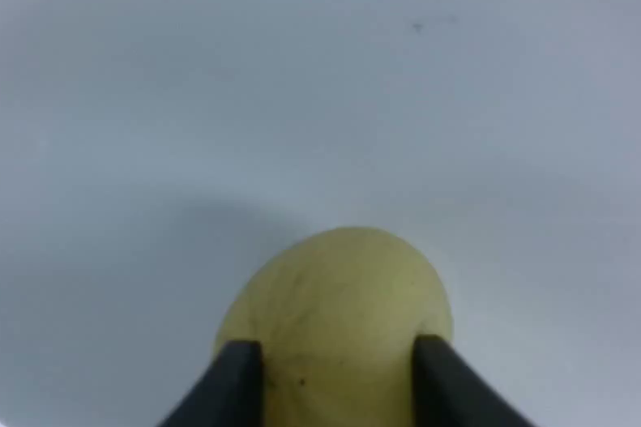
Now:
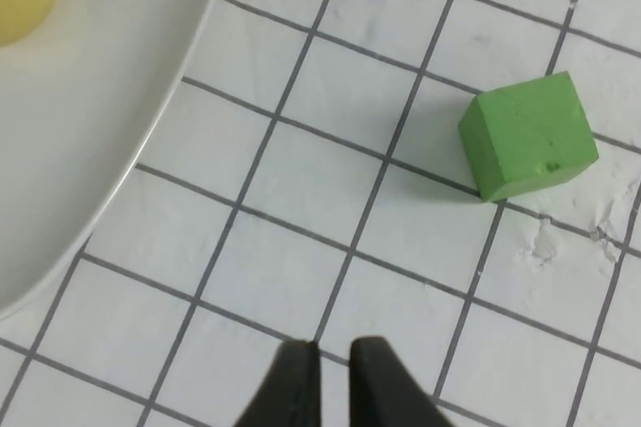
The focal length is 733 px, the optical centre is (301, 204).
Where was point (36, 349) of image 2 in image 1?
out of view
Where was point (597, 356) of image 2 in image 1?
out of view
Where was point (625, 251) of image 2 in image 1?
out of view
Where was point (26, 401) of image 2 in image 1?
out of view
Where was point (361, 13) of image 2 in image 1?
out of view
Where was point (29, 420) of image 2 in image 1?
out of view
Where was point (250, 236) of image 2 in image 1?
out of view
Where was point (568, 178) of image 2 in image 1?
out of view
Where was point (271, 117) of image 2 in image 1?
out of view
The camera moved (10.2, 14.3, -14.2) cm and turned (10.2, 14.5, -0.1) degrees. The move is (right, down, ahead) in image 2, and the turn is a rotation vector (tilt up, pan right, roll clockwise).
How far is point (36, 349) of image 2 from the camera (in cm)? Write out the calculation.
Match in image 1: out of view, so can't triangulate
Depth ≈ 28.0 cm
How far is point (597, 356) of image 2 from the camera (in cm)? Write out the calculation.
Match in image 1: out of view, so can't triangulate
Depth ≈ 27.9 cm
